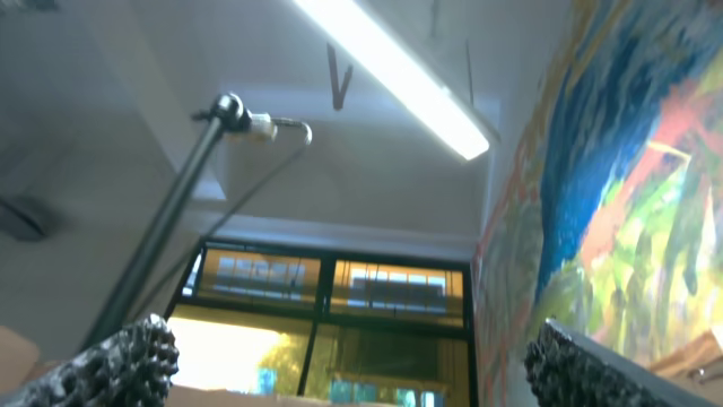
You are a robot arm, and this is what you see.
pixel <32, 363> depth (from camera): 114 cm
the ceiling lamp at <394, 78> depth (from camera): 153 cm
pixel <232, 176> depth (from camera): 304 cm
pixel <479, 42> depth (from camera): 201 cm
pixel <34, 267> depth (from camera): 305 cm
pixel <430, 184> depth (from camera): 278 cm
